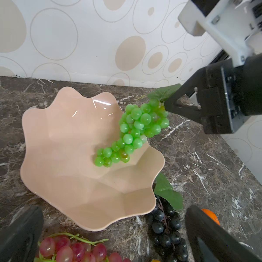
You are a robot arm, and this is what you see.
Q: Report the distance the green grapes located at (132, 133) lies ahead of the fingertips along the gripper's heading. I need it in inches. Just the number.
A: 6.9
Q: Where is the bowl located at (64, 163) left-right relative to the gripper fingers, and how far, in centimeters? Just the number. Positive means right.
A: -8.5
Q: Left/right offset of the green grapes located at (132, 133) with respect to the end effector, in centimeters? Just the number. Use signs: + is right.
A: +3.7
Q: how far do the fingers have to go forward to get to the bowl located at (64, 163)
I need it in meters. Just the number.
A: 0.150
